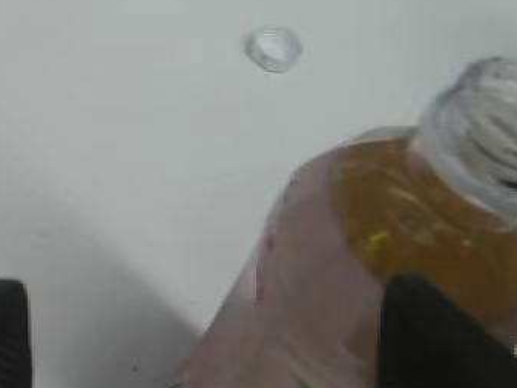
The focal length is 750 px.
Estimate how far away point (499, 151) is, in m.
0.143
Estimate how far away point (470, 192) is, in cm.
15.0
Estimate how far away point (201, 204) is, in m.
0.373
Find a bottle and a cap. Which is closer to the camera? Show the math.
Bottle: pixel (345, 273), depth ≈ 16.6 cm
Cap: pixel (273, 48), depth ≈ 45.7 cm
Comparison: 16.6 < 45.7
Closer to the camera: bottle
